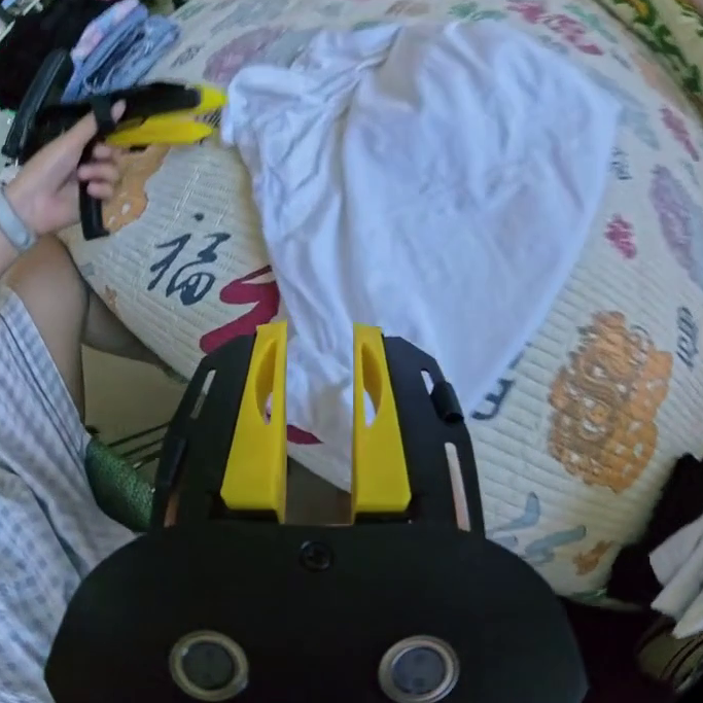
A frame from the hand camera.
<question>50 centimetres: is the point at <297, 279> farther than that from the camera? Write 1 for yes and 0 for no.</question>
<answer>0</answer>
<question>Looking at this photo, what's the depth of the point at <95, 276>? Tell me briefly.</question>
<answer>About 24.6 centimetres from the camera.</answer>
<question>Report the point-to-point distance between the point at <540, 401> and the point at <264, 192>. Answer in a sentence.</question>
<answer>The distance is about 28.7 centimetres.</answer>
<question>how far away is the point at <540, 401> from the camera in this shot
Answer in a sentence.</question>
<answer>Its depth is about 20.0 centimetres.</answer>
<question>Tell me how far into the scene the point at <366, 112> sits, measured from the camera. Tell me briefly.</question>
<answer>Close to 21.7 centimetres.</answer>
<question>depth from camera for the point at <264, 192>
Tell me briefly.</question>
<answer>22.2 centimetres or so.</answer>
<question>What's the camera's distance to the point at <201, 314>? Tell me briefly.</question>
<answer>Somewhere near 22.7 centimetres.</answer>
<question>From this vantage point, how far off is the point at <200, 192>? Answer in a sentence.</question>
<answer>It's 22.8 centimetres away.</answer>
